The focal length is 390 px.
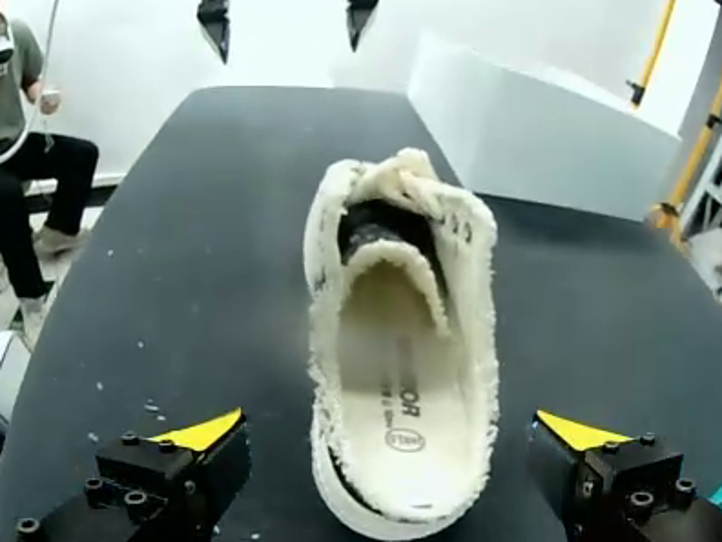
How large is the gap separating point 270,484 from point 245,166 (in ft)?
1.035

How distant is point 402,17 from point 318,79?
416 mm

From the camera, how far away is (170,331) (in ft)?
0.693

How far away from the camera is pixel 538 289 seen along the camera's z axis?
28.9 cm

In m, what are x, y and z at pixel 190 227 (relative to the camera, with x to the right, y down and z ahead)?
(-0.139, -0.036, 0.292)

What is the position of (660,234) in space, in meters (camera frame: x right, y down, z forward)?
(0.422, -0.057, 0.423)

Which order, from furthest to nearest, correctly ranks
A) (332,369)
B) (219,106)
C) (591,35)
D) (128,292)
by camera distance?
(591,35) > (219,106) > (128,292) > (332,369)

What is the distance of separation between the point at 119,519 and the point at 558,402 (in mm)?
230

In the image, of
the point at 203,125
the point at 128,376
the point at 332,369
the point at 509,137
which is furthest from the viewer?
the point at 203,125

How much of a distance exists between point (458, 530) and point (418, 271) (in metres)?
0.123

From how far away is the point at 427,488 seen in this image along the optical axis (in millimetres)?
124

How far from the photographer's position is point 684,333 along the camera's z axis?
0.881 feet

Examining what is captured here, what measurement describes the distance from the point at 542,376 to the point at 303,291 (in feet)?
0.544

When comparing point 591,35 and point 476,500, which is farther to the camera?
point 591,35

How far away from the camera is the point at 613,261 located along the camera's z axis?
343mm

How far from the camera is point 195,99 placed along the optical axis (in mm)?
560

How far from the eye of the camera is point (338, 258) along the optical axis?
0.490ft

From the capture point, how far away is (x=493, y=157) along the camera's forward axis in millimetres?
375

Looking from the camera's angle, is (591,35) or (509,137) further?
(591,35)

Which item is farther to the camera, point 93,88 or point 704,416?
point 93,88

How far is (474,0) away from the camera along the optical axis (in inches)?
48.07

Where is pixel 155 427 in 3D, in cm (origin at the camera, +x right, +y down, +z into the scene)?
(-10.5, 7.7, 16.3)

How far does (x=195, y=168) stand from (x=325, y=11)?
121.9 centimetres
